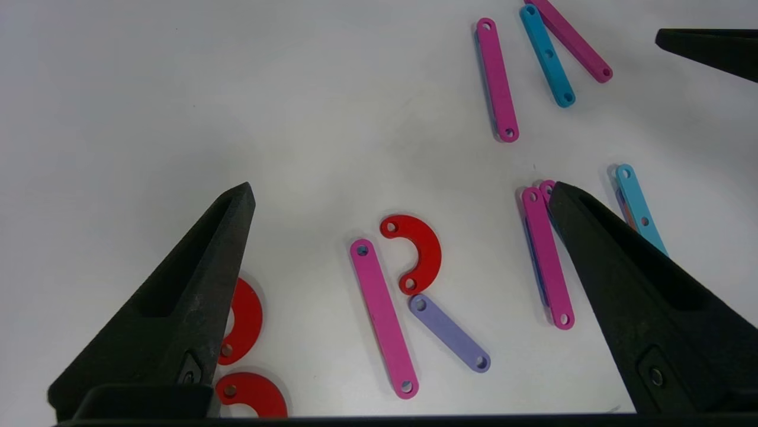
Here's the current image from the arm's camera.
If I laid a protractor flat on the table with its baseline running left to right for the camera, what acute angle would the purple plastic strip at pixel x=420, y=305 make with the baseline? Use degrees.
43
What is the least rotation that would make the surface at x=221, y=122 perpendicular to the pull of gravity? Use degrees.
0
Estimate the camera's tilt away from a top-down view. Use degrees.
16
